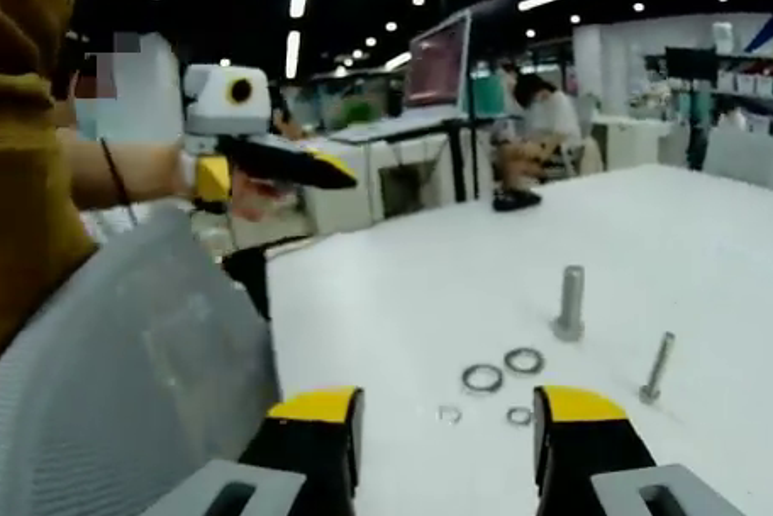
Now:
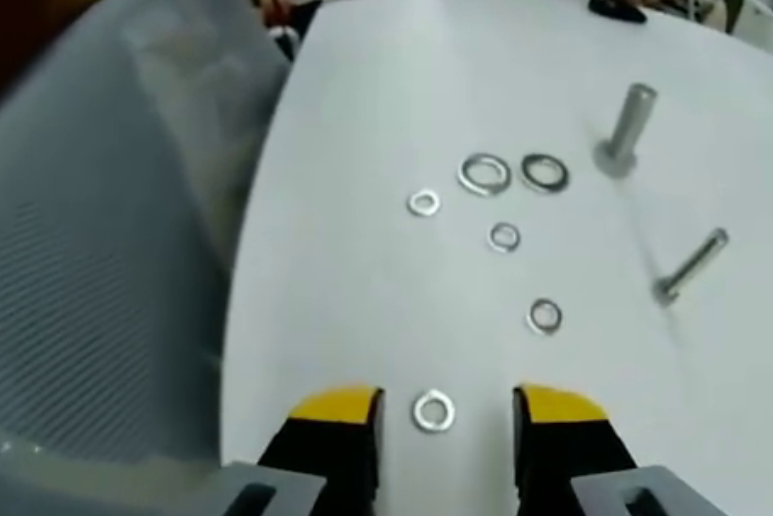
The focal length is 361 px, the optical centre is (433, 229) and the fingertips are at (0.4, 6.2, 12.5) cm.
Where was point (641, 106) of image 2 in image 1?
[575, 282]
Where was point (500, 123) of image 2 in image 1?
[470, 329]
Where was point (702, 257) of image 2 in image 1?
[663, 355]
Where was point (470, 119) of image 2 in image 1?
[447, 338]
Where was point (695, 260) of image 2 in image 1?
[660, 360]
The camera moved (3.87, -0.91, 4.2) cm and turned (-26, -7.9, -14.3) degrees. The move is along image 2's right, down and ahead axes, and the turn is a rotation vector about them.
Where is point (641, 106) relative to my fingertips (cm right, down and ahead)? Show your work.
In image 1: (575, 282)
Lens distortion: too large to triangulate
Depth by eye ≈ 18.7 cm
Right of the camera ≈ 12.9 cm
Down from the camera ≈ -7.7 cm
From the fingertips = (right, down, depth) - fingertips = (12.9, -7.7, 18.7) - (0.4, 6.2, 12.5) = (12.5, -13.9, 6.2) cm
Would closing now pinch that exact spot? no
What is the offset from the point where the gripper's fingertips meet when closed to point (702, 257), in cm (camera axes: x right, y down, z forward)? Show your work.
In image 1: (663, 355)
Lens distortion: too large to triangulate
Depth by eye ≈ 13.9 cm
Right of the camera ≈ 13.0 cm
Down from the camera ≈ 1.3 cm
From the fingertips = (right, down, depth) - fingertips = (13.0, 1.3, 13.9) - (0.4, 6.2, 12.5) = (12.6, -4.9, 1.4) cm
Would closing now pinch that exact spot? no
